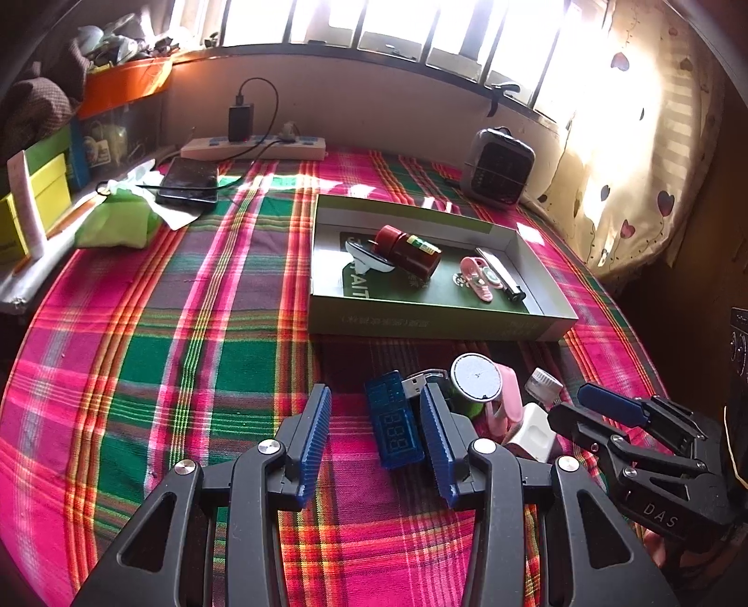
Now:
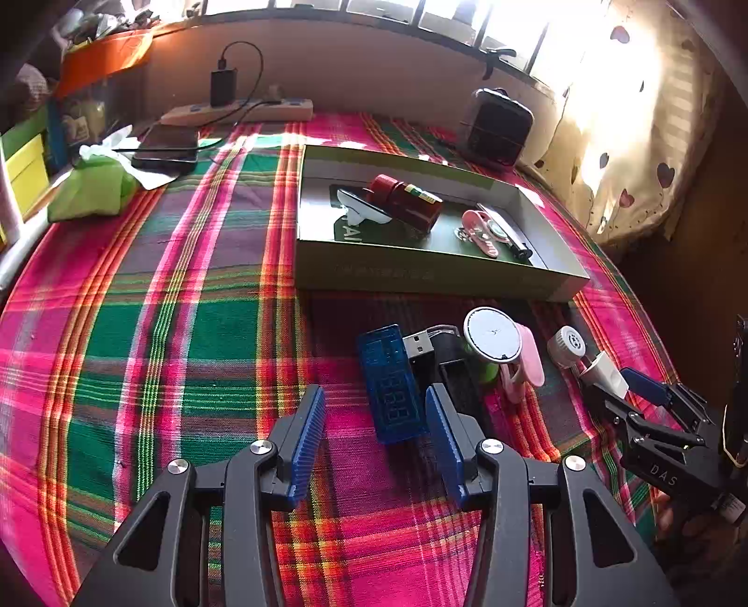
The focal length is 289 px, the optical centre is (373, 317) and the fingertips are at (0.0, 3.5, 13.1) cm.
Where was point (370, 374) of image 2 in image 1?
[375, 412]
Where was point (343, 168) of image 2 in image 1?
[353, 216]
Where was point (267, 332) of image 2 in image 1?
[284, 370]
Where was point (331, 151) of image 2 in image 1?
[341, 200]
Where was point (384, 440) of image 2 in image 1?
[386, 466]
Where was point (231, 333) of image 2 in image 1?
[253, 370]
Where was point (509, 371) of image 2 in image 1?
[492, 408]
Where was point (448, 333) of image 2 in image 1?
[437, 376]
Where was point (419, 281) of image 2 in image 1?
[416, 328]
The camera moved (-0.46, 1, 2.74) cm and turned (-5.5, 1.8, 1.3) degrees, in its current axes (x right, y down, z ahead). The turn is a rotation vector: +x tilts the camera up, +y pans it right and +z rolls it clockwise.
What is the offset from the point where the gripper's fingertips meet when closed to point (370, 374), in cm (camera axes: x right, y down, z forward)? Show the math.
Same point in image 1: (375, 412)
Lens distortion: small
With the camera's turn undone = (375, 412) rotated by (5.5, -1.8, -1.3) degrees = (368, 382)
Shift in y = 382 - 374 = 8 px, too small to triangulate
Depth ≈ 13.1 cm
Right of the camera = (x - centre x) × depth / focal length = (370 - 373) × 13.1 / 289 = -0.1 cm
Down from the camera = (y - centre y) × depth / focal length = (374 - 317) × 13.1 / 289 = 2.6 cm
From the fingertips = (right, down, depth) - fingertips = (-0.1, 2.6, 13.1) - (0.0, 3.5, 13.1) = (-0.1, -0.9, 0.0) cm
If I closed now, would that point be between the fingertips? yes
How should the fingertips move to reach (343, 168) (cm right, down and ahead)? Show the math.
Same point in image 1: (353, 216)
Lens distortion: too large to triangulate
Depth ≈ 24.4 cm
Right of the camera ≈ -2.8 cm
Down from the camera ≈ -14.0 cm
From the fingertips = (right, down, depth) - fingertips = (-2.8, -14.0, 24.4) - (0.0, 3.5, 13.1) = (-2.8, -17.5, 11.3) cm
If I closed now, would that point be between the fingertips? no
